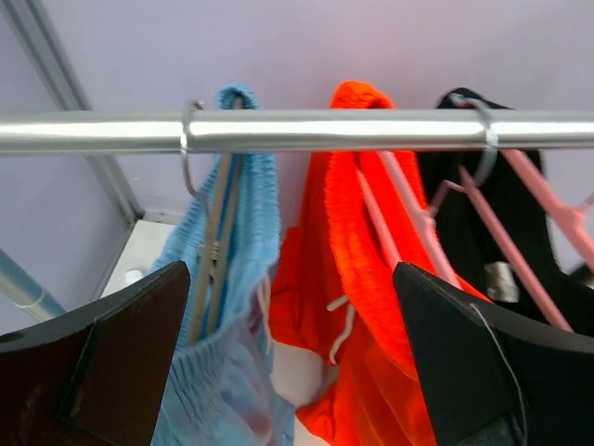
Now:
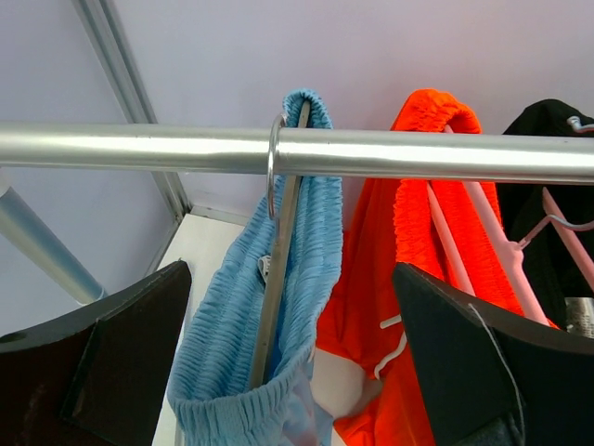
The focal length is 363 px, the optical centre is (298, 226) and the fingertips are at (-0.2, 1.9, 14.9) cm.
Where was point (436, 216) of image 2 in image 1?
[367, 198]
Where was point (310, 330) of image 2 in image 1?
[246, 300]
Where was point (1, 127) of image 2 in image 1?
out of view
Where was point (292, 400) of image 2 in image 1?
[232, 372]
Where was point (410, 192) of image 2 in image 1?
[340, 177]
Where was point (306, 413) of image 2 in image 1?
[254, 389]
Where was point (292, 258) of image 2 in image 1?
[234, 246]
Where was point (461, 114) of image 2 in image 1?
[378, 101]
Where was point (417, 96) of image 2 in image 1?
[340, 88]
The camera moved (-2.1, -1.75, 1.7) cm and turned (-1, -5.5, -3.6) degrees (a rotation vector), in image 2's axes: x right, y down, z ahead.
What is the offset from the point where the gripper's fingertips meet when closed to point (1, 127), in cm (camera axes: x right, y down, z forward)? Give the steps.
Match in image 1: out of view, so can't triangulate
Estimated depth ≈ 15.1 cm
Right of the camera ≈ -12.5 cm
Down from the camera ≈ -4.2 cm
From the fingertips = (right, down, depth) − fingertips = (-12.5, -4.2, 15.1) − (-0.2, 1.9, 14.9) = (-12.3, -6.1, 0.2) cm
Between the fingers? no
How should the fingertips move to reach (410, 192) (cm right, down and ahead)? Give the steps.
Match in image 1: (340, 177)
Lens distortion: small
With the camera's turn undone = (340, 177) rotated by (1, 5.5, 3.6) degrees = (379, 174)
Disparity in x = 379 − 410 = -31 px
Pixels from centre = 379 − 298 = 81 px
Depth = (focal length × move right − pixels from centre × move ahead) ÷ disparity = (363 × (-2.1) − 81 × 1.7) ÷ (-31) = (-762.3 − 137.7) ÷ (-31) = -900 ÷ (-31) = 29.0 cm
Right of the camera = (x − centre x) × depth ÷ focal length = (410 − 298) × 29.0 ÷ 363 = 8.9 cm
Down from the camera = (y − centre y) × depth ÷ focal length = (192 − 226) × 29.0 ÷ 363 = -2.7 cm
From the fingertips = (right, down, depth) − fingertips = (8.9, -2.7, 29.0) − (-0.2, 1.9, 14.9) = (9.1, -4.6, 14.1) cm
Between the fingers? no
